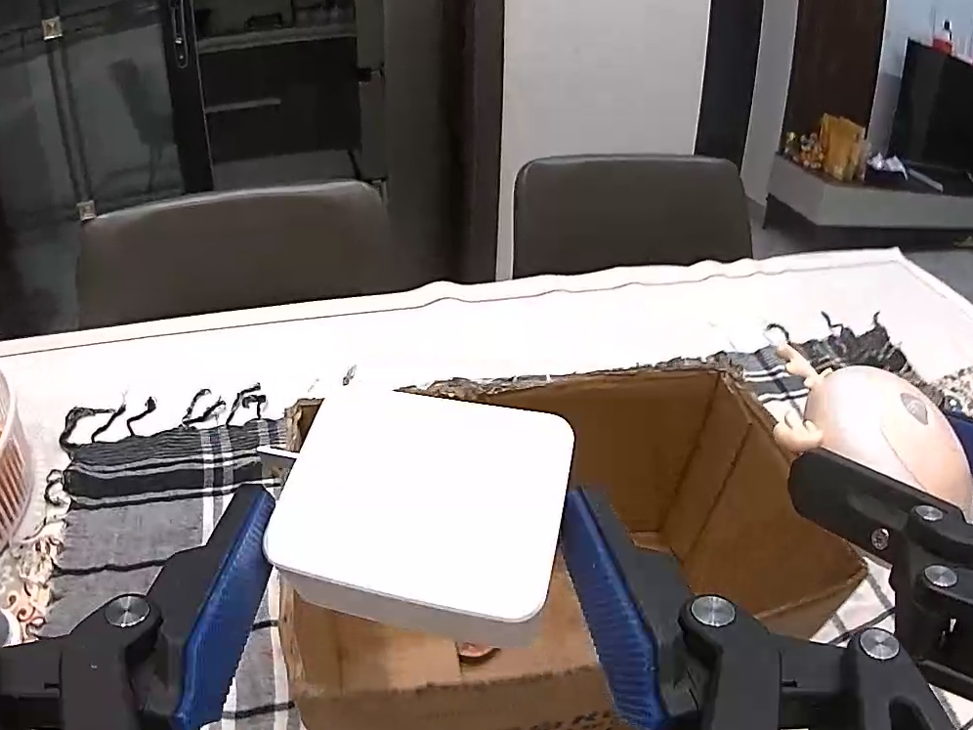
Q: Does the white square box at x=416, y=514 measure narrower than 4 centimetres?
(1) Yes (2) No
A: (2)
Q: From the camera's point of view, does the white square box at x=416, y=514 need to move closer or farther to get to the cardboard box at x=677, y=444?
(1) closer (2) farther
A: (2)
Q: left or right: which way does the cardboard box at x=677, y=444 go to reach the white square box at x=416, y=514?
(1) right (2) left
A: (2)
